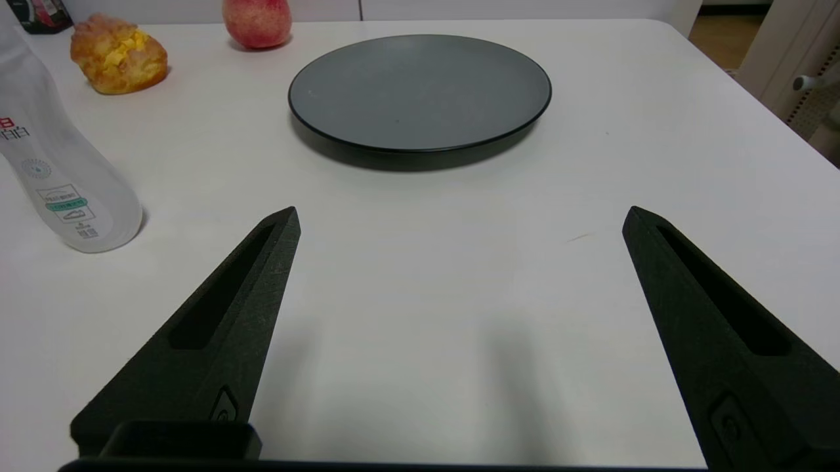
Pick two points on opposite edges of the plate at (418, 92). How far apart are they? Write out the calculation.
Actual span: about 21.8 cm
Opposite edges: (289, 93), (550, 93)
Span in the image = 550 - 289 = 261 px
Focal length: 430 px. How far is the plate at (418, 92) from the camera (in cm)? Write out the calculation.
Distance from the camera = focal length * actual span / span in the image = 430 * 21.8 / 261 = 35.9 cm
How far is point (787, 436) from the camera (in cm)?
6.6
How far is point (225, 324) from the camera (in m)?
0.083
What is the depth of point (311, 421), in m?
0.187
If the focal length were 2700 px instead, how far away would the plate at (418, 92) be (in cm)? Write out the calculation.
Distance from the camera = focal length * actual span / span in the image = 2700 * 21.8 / 261 = 225.5 cm
